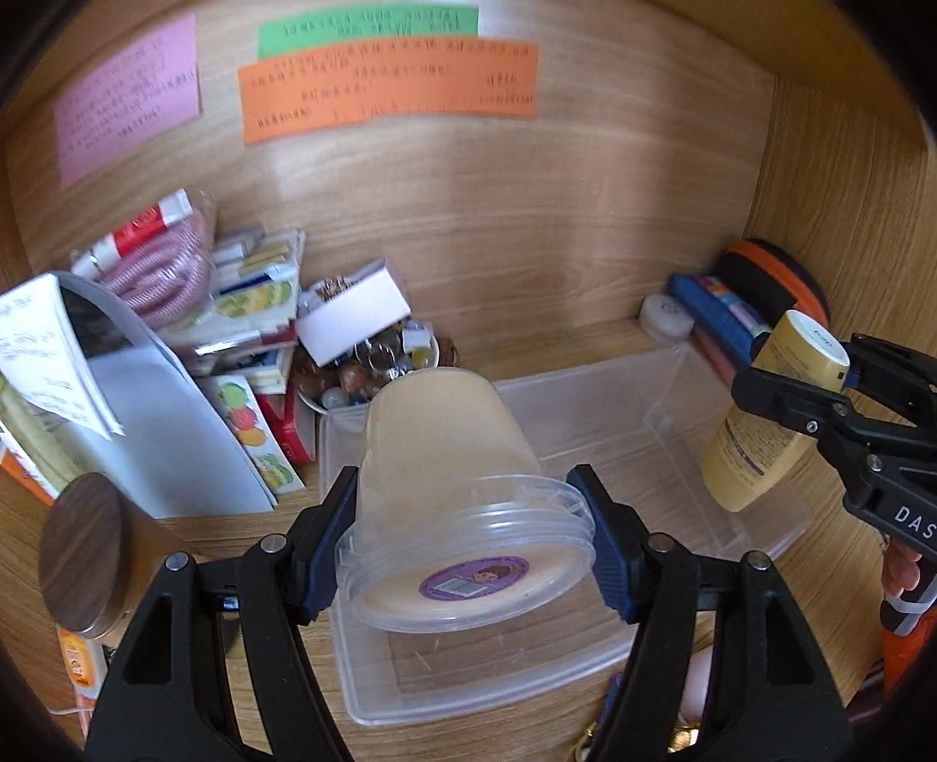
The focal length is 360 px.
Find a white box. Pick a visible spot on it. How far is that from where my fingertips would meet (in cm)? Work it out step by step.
Where the fingertips would meet: at (467, 473), depth ≈ 13.1 cm
White box: at (372, 305), depth ≈ 23.1 cm
Ahead = object depth − fingertip depth = 23.1 − 13.1 = 10.0 cm
Right of the fingertips ≈ -6.3 cm
Down from the fingertips ≈ -8.4 cm
Distance = √(ahead² + right² + down²) = √(10.0² + (-6.3)² + (-8.4)²) = 14.5 cm
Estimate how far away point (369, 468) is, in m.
0.100
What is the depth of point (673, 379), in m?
0.249
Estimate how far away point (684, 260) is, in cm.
35.7
